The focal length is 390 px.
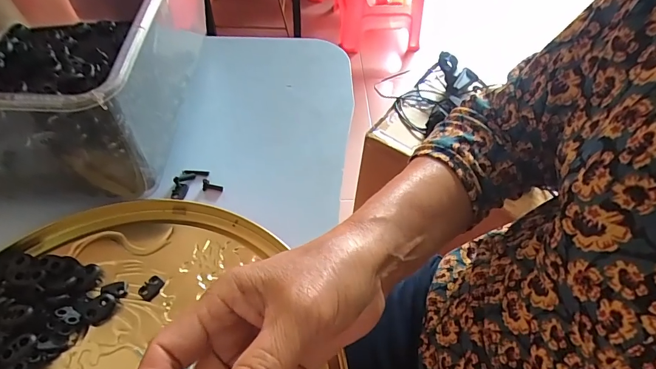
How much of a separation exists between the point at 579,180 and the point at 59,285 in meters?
0.345

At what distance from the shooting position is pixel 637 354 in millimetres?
185

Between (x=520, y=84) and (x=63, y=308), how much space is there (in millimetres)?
378

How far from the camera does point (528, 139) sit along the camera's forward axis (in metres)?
0.306

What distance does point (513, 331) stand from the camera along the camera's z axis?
0.902ft

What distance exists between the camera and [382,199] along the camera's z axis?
25.9 centimetres

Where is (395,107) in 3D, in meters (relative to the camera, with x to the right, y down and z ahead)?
(0.139, -0.157, 0.801)

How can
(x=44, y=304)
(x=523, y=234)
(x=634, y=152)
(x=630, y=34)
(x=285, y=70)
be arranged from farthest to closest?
(x=285, y=70) → (x=523, y=234) → (x=44, y=304) → (x=630, y=34) → (x=634, y=152)

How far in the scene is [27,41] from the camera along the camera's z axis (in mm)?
425

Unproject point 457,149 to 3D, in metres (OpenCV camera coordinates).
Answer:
(0.101, -0.027, 0.306)

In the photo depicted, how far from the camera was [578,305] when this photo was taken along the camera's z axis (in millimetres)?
216

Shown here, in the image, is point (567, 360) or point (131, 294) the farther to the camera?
point (131, 294)

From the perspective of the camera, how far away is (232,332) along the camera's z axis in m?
0.198

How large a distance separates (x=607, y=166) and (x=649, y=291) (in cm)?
6.1

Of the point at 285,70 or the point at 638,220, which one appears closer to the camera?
the point at 638,220

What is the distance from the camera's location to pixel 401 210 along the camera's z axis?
0.814 feet

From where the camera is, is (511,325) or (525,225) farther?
(525,225)

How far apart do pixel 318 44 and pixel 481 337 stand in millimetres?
372

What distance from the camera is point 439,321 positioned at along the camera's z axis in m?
0.359

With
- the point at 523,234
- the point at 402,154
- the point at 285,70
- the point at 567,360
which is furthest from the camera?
the point at 402,154

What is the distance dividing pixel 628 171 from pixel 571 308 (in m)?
0.085

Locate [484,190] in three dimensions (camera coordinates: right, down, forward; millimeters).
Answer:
(124, 5, 311)

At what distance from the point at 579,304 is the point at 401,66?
5.601 ft
